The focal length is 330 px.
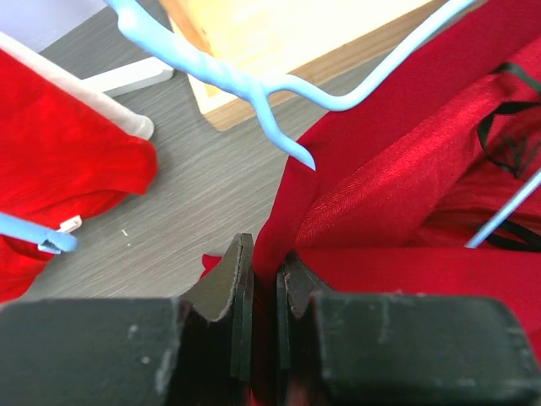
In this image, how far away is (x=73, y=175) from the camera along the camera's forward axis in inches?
12.46

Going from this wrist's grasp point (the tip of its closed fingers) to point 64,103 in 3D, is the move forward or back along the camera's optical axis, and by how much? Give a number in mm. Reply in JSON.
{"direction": "forward", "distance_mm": 125}

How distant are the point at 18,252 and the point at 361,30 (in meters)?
0.44

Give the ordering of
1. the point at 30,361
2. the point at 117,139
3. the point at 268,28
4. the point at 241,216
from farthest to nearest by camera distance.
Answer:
the point at 268,28, the point at 241,216, the point at 117,139, the point at 30,361

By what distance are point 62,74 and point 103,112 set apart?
0.05 meters

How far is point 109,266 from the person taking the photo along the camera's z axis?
16.70 inches

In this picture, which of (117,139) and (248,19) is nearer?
(117,139)

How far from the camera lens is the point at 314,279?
9.4cm

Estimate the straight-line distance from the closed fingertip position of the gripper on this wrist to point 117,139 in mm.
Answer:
246

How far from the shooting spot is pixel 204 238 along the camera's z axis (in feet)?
1.30

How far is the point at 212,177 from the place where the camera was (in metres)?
0.41

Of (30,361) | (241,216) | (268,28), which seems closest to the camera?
(30,361)

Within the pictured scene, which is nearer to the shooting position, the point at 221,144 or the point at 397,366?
the point at 397,366

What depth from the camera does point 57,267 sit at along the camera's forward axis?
0.45 m

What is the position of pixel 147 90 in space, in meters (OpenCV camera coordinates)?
(-0.174, -0.160, 0.465)

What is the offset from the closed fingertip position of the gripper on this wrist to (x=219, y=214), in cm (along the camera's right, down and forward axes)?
(-5.9, -0.7, 24.9)

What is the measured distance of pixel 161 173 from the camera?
1.417 ft

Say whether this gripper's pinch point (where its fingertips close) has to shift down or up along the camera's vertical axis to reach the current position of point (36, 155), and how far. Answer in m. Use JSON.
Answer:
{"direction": "up", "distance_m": 0.061}

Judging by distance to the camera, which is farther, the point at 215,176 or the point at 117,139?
the point at 215,176

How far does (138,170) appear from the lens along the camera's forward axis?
1.181 ft

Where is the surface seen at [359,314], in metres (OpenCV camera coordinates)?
(0.009, 0.011, 0.034)

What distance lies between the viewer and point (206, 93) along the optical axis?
0.38 meters

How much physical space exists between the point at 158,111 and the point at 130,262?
0.21 metres

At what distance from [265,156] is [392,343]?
0.37 m

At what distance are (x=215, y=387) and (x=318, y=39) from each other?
426 mm

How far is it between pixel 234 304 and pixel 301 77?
13.47 inches

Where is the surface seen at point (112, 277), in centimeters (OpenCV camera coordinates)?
(-20.3, 9.2, 41.9)
